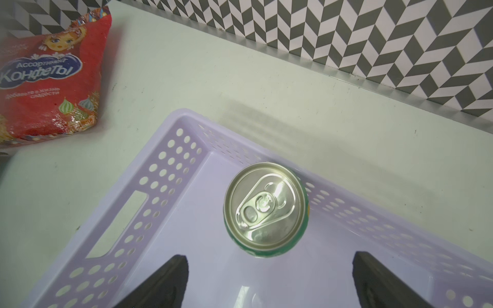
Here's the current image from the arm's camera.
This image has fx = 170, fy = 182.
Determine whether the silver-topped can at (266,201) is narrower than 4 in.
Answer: Yes.
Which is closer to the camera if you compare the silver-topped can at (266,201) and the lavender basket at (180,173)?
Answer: The silver-topped can is nearer.
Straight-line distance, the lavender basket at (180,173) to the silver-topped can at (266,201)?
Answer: It's about 15.7 cm.
